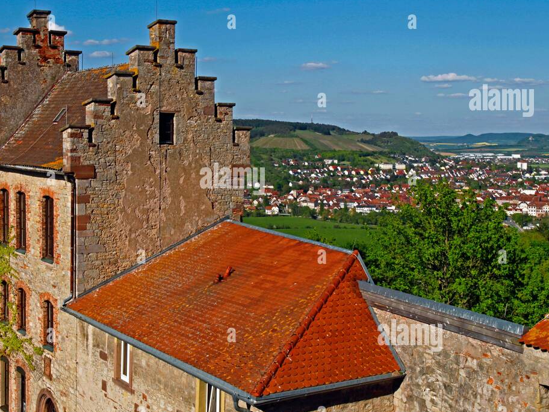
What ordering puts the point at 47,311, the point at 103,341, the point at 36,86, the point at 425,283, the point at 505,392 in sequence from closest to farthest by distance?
the point at 505,392
the point at 103,341
the point at 47,311
the point at 36,86
the point at 425,283

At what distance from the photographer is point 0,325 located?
22148 mm

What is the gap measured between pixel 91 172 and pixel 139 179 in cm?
158

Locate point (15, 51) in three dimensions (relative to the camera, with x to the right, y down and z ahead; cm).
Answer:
(-893, -533, 2214)

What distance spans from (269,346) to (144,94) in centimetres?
886

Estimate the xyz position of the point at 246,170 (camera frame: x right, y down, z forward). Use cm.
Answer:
(-89, -112, 2082)

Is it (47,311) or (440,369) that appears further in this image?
(47,311)

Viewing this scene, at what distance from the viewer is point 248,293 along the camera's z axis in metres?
14.6

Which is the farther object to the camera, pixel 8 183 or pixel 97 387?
pixel 8 183

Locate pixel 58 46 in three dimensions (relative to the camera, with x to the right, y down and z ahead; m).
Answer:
(-7.83, -5.79, 23.32)

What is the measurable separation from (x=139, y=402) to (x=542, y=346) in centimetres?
854

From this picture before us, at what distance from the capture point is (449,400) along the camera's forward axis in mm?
12097

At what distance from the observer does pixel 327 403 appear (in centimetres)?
1211

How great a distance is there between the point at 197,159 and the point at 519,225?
219ft

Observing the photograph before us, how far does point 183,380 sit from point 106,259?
583cm

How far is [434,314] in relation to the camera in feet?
39.9

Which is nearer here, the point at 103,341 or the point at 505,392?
the point at 505,392

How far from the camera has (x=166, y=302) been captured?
1552 cm

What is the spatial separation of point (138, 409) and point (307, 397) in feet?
15.7

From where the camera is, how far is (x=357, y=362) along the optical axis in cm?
1269

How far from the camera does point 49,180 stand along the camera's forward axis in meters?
18.5

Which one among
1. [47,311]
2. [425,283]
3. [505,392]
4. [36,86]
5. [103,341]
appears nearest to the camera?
[505,392]

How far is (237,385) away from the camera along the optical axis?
1151 centimetres
